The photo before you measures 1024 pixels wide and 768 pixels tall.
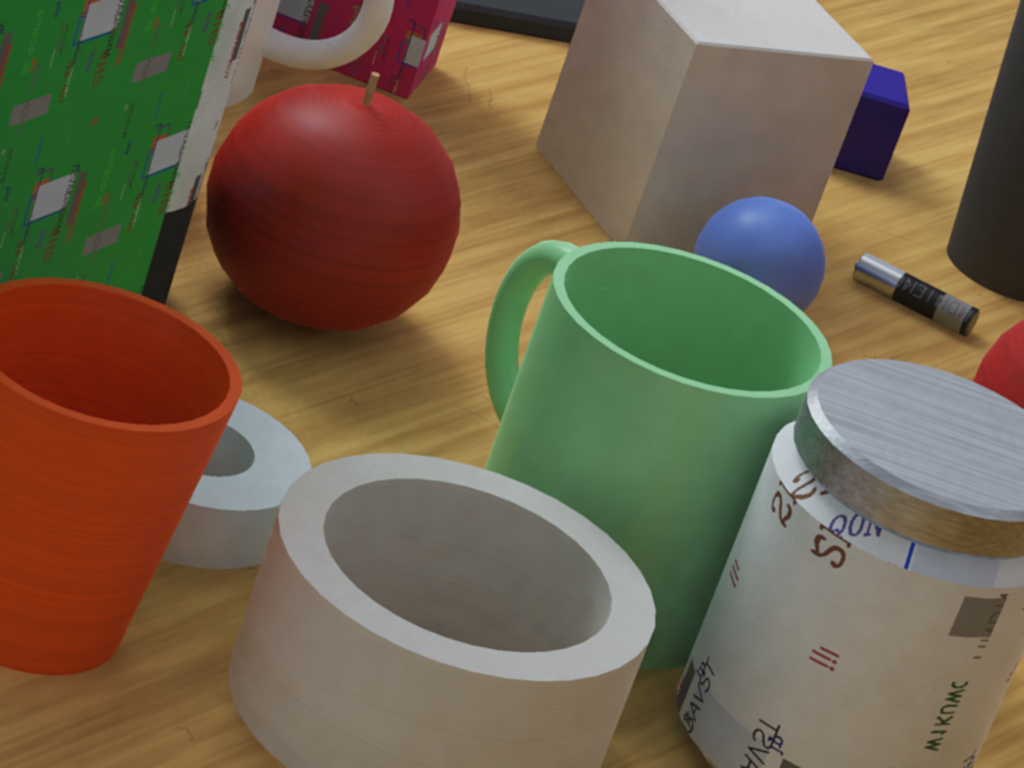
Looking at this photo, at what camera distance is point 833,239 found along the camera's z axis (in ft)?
4.290

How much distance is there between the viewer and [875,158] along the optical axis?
4.456 ft

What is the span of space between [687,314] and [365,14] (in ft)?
0.783

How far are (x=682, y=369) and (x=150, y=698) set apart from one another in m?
0.202

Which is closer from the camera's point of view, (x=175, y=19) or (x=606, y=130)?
(x=175, y=19)

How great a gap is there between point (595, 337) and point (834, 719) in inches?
4.64

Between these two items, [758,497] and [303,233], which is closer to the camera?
[758,497]

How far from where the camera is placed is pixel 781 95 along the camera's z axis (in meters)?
1.235

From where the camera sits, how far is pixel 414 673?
90.6 centimetres

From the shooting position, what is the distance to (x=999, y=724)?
105.6 centimetres

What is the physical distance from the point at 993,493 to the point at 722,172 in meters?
0.321

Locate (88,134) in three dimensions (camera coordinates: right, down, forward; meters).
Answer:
(-0.110, -0.065, 0.977)

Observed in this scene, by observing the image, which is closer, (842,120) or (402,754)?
(402,754)

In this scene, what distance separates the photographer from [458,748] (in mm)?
915

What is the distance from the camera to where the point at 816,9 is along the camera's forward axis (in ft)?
4.155

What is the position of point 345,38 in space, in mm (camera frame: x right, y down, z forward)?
(-55, -115, 1251)

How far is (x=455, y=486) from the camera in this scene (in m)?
0.980
